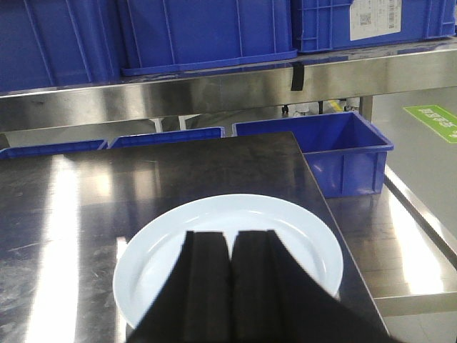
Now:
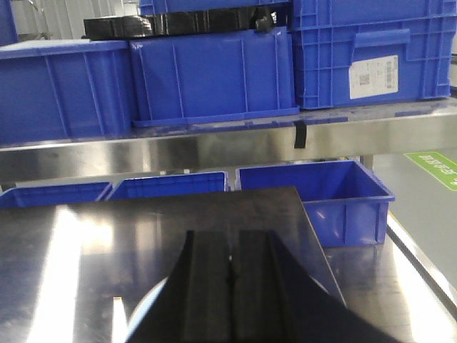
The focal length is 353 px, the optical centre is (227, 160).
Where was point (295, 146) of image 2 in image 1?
[292, 89]
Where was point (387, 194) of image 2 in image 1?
[385, 143]
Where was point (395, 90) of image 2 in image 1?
[398, 30]
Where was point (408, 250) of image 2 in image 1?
[404, 198]
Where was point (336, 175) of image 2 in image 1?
[335, 127]
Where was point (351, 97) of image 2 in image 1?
[351, 39]
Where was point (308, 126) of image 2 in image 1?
[306, 66]
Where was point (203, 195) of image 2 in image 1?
[197, 142]
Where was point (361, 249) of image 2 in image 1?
[358, 198]
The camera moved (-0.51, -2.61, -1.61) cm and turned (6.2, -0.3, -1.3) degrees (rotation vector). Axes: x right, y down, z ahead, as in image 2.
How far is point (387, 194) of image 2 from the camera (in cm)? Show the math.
Match in image 1: (385, 143)
Lens distortion: small
Corrected for the turn = (385, 143) rotated by (-6.2, 0.3, 1.3) degrees = (387, 185)
Parallax in y = 185 - 194 = -9 px, too small to triangulate
Depth by eye: about 113.3 cm
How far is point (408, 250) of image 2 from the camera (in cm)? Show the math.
Match in image 1: (404, 198)
Lens distortion: small
Corrected for the turn = (404, 198) rotated by (-6.2, 0.3, 1.3) degrees = (408, 242)
Parallax in y = 242 - 250 = -8 px, too small to triangulate
Depth by eye: about 110.4 cm
